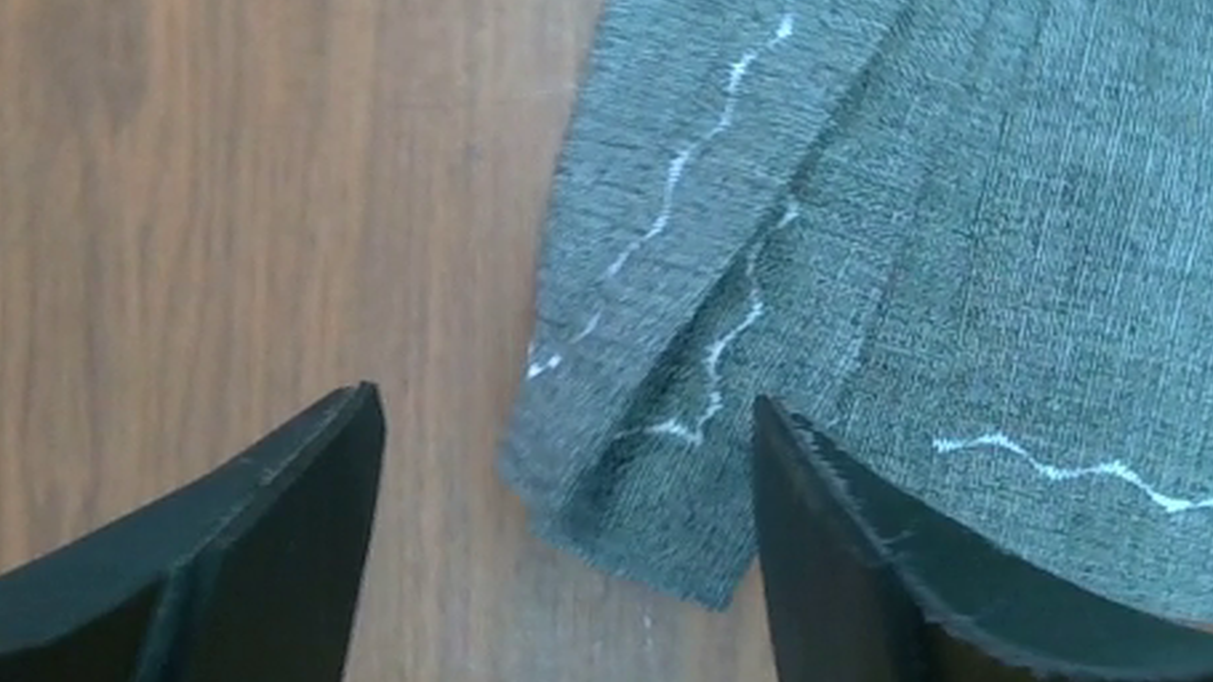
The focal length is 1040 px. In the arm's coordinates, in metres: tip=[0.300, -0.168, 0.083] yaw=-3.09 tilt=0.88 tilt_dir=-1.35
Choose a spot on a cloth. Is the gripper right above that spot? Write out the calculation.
Cloth: at (1017, 121)
Where the gripper would land: (627, 381)
Gap right in the picture ≈ 0.075 m
Gap up in the picture ≈ 0.050 m
Picture right, in the arm's axes = (cos(yaw), sin(yaw)) = (cos(-3.09), sin(-3.09)) = (-0.999, -0.052)
Picture up, in the arm's axes = (-sin(yaw), cos(yaw)) = (0.052, -0.999)
Move = gap right × picture right + gap up × picture up = 0.075 × (-0.999, -0.052) + 0.050 × (0.052, -0.999) = (-0.072, -0.054) m
Goal = tip + move = (0.300, -0.168) + (-0.072, -0.054) = (0.228, -0.222) m
Length of the move = √((-0.072)² + (-0.054)²) = 0.090 m
Lined up (within 0.02 m)? 0.090 ≥ 0.02, so no
